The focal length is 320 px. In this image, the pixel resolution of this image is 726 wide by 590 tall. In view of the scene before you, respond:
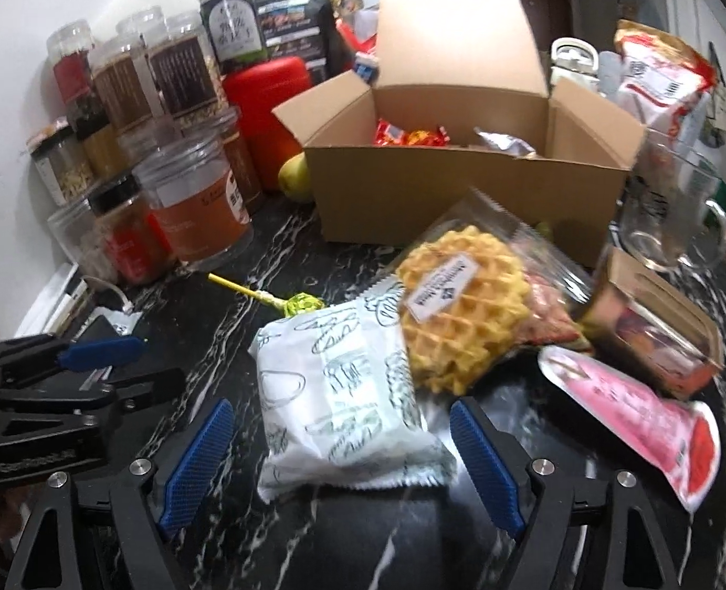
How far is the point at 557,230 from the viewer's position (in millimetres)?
200

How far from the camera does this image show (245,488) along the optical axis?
136mm

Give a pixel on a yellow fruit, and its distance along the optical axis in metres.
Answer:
(296, 177), 0.291 metres

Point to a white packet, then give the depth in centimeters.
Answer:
(344, 398), 12.7 centimeters

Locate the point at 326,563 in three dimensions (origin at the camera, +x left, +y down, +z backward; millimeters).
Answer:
(14, 120, -107)

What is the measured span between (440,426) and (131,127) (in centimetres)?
35.3

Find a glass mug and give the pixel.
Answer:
(674, 214)

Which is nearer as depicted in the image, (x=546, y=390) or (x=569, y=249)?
(x=546, y=390)

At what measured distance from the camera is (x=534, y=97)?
30.9 centimetres

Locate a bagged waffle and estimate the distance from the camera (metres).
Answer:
[464, 314], 0.148 metres

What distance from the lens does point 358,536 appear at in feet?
0.382

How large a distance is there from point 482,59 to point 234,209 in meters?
0.366

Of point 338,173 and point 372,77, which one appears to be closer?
point 338,173

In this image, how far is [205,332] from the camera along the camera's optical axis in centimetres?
21.8

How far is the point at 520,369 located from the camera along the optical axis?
166mm

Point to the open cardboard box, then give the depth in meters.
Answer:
(459,198), 0.205 meters

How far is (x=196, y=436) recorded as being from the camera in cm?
8.2

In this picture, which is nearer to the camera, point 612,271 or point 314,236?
point 612,271

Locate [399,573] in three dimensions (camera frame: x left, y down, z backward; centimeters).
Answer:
(-1.8, 12.0, -10.1)

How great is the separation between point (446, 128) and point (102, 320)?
0.453 metres

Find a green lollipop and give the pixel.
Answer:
(302, 304)

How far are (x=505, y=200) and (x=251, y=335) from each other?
194 mm

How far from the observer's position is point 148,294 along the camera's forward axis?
10.37 inches
